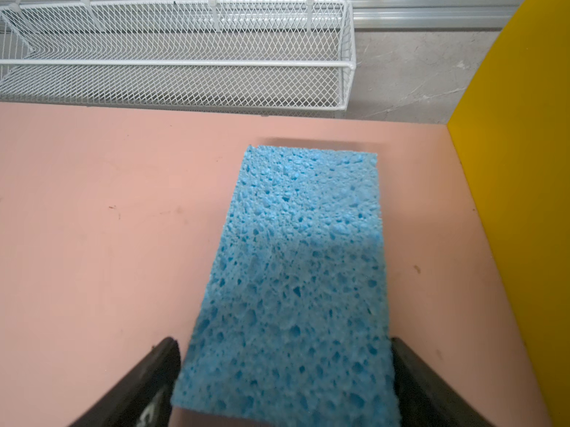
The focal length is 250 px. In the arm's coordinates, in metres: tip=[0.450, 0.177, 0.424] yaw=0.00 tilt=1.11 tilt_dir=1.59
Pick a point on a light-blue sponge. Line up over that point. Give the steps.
Light-blue sponge: at (303, 273)
Going straight down, the gripper lands at: (280, 347)
Error right in the picture: about 0.009 m
Error up in the picture: about 0.022 m
Picture right, in the arm's axes = (cos(yaw), sin(yaw)) = (cos(0.00), sin(0.00)) = (1.000, 0.000)
Picture up, in the arm's axes = (-sin(yaw), cos(yaw)) = (0.000, 1.000)
Move = error right * picture right + error up * picture up = 0.009 * (1.000, 0.000) + 0.022 * (0.000, 1.000) = (0.009, 0.022) m
New position = tip + move = (0.450, 0.177) + (0.009, 0.022) = (0.459, 0.199) m
Length of the move = sqrt(0.009^2 + 0.022^2) = 0.024 m
Lined up already (within 0.02 m)? 0.024 >= 0.02, so no
